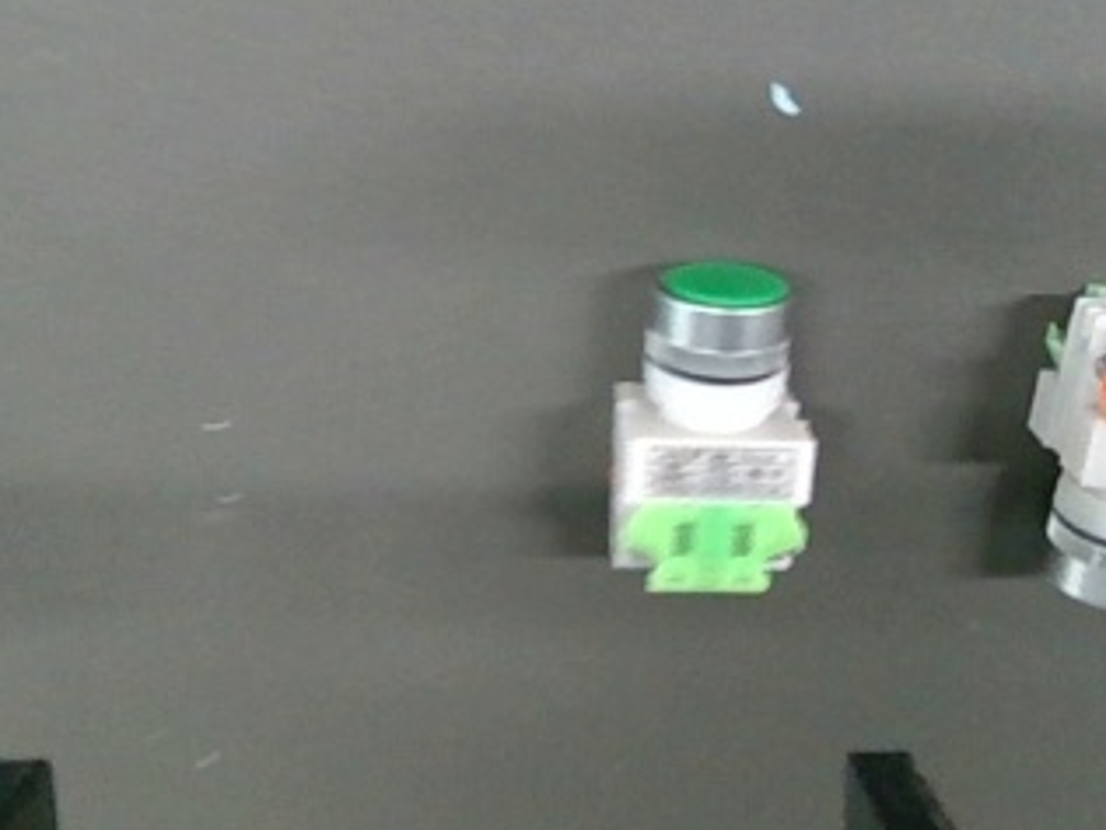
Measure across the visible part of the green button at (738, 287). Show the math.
Real span: about 2.5 cm
Edges: (659, 287), (785, 287)
Apparent span = 785 - 659 = 126 px
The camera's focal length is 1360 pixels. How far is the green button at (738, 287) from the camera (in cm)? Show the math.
Distance from the camera = focal length * real span / apparent span = 1360 * 2.5 / 126 = 27.0 cm
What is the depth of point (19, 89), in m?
0.261
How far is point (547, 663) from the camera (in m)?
0.313
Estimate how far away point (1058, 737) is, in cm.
32.7
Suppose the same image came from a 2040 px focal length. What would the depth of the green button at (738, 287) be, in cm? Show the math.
Distance from the camera = focal length * real span / apparent span = 2040 * 2.5 / 126 = 40.5 cm
